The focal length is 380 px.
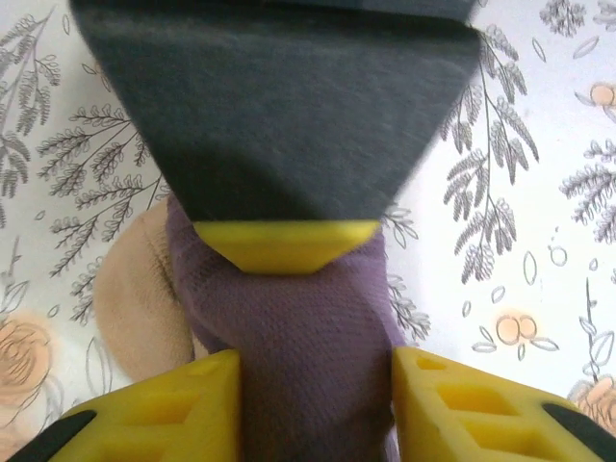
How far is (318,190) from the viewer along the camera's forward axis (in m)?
0.065

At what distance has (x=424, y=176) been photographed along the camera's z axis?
0.139 meters

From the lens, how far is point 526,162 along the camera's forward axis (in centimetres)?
13.9

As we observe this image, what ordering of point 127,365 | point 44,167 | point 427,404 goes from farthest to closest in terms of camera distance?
point 44,167
point 127,365
point 427,404

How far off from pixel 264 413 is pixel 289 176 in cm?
5.1

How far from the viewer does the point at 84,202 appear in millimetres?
142

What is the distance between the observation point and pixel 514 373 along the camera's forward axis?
12.1 cm

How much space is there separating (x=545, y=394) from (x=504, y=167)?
0.094 meters

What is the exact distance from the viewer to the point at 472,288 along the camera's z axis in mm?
128

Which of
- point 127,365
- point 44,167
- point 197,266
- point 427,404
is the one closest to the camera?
point 427,404

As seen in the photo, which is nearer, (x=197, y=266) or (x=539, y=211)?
(x=197, y=266)

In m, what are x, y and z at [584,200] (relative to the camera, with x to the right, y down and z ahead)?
(0.099, -0.011, 0.134)

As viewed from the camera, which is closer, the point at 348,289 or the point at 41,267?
the point at 348,289

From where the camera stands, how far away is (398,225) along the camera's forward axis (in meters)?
0.135

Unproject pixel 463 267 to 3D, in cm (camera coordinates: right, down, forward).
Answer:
(5.3, 1.2, 13.0)

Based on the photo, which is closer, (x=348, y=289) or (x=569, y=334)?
(x=348, y=289)

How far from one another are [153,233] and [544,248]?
0.433ft

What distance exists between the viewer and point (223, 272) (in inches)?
3.57

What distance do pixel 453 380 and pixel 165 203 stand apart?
0.100 m

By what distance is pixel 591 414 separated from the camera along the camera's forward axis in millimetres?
117

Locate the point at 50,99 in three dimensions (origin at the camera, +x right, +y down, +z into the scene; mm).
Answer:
(-109, -55, 155)

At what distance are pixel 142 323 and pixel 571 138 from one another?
0.166 metres

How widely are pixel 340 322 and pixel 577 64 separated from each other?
5.86 inches
